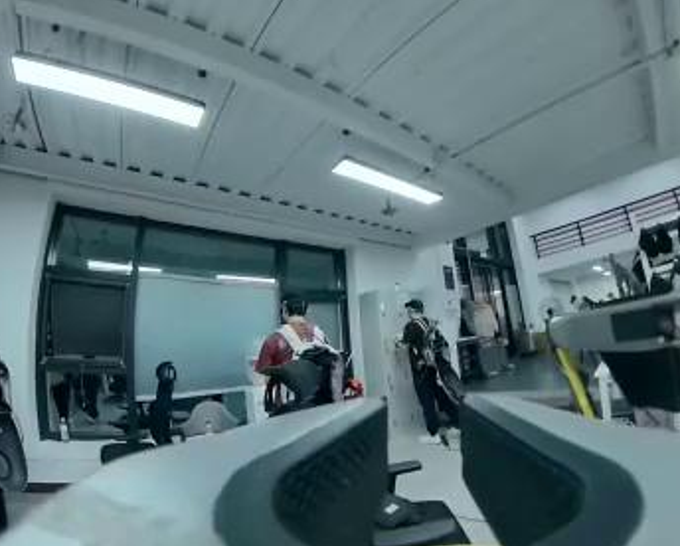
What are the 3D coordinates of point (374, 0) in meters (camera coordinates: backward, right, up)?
(-1.209, 0.098, 1.418)

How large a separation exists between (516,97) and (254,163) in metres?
2.363

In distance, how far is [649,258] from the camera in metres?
1.647

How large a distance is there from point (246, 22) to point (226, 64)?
0.257 m

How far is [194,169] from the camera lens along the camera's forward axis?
2.794 meters

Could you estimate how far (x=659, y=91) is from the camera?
1.127 meters

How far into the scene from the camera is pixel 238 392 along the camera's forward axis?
3.316m

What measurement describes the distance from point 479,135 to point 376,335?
253.4cm

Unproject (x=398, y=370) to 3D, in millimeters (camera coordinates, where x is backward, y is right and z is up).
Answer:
(-3554, 678, -1213)

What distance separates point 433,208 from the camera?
3.832 metres

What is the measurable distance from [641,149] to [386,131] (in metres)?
2.821

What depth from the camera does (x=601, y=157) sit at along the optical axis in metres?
2.358

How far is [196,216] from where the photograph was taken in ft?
10.541

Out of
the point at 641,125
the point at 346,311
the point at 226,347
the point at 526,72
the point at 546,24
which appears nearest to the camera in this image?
the point at 546,24

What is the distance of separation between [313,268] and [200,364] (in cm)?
184.1

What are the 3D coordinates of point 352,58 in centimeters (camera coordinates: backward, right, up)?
(-159.6, 1.8, 131.8)

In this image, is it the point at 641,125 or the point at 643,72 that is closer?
the point at 643,72

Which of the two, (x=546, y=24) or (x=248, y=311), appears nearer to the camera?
(x=546, y=24)

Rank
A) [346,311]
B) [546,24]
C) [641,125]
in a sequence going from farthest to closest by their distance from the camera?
[346,311] > [641,125] > [546,24]

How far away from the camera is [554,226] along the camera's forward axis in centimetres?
437.8

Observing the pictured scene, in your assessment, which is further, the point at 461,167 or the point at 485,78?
the point at 461,167

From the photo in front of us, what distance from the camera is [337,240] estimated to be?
4086 mm

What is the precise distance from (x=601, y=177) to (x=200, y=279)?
4669 millimetres
